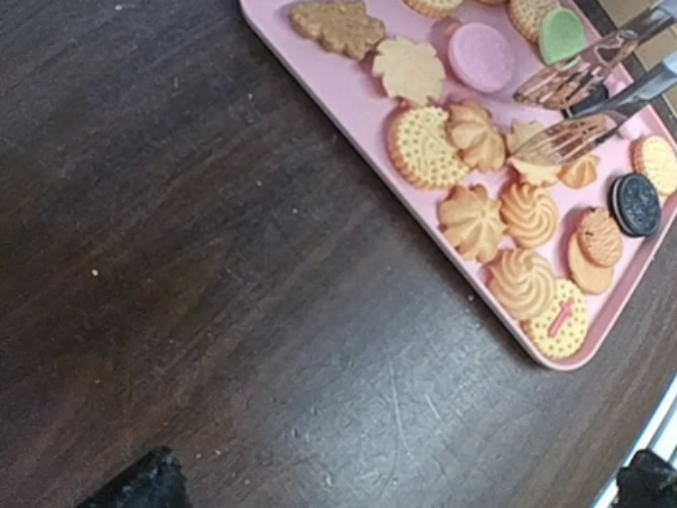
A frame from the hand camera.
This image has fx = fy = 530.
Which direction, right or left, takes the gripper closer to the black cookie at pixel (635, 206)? right
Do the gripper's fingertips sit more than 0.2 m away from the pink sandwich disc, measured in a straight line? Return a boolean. true
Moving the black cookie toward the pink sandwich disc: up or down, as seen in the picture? up
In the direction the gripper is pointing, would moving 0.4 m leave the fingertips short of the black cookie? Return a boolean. false
